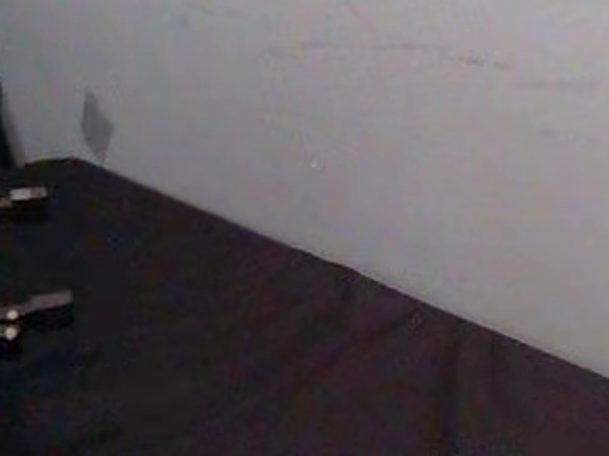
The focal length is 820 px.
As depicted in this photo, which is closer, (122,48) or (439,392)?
(439,392)

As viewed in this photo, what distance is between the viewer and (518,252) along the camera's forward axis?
0.499 metres

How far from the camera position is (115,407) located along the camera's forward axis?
0.503 meters

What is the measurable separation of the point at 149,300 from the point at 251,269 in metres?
0.079

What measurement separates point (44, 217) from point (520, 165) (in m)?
0.265

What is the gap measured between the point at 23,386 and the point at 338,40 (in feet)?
0.992

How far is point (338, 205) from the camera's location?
61.4cm

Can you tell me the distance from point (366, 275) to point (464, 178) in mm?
135

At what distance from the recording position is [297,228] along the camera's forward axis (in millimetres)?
665

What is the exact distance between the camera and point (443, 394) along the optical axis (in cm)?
47.2

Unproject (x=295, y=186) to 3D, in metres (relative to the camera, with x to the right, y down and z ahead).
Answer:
(-0.006, -0.032, 0.648)

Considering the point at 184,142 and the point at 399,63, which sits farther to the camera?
the point at 184,142

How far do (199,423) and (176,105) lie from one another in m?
0.341

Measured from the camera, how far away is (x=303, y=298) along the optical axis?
0.587 metres

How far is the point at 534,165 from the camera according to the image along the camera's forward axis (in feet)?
1.534

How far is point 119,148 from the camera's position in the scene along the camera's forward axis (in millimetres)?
843

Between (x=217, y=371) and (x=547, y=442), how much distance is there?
210 mm

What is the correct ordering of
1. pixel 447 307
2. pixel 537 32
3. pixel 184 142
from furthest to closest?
pixel 184 142, pixel 447 307, pixel 537 32

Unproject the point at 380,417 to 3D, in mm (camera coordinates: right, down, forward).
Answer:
(44, 108, 462)

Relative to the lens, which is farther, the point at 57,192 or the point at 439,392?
the point at 57,192

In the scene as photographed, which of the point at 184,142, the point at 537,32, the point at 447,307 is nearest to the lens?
the point at 537,32

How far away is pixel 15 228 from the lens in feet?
2.504

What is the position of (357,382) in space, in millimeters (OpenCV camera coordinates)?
(33, 94, 494)
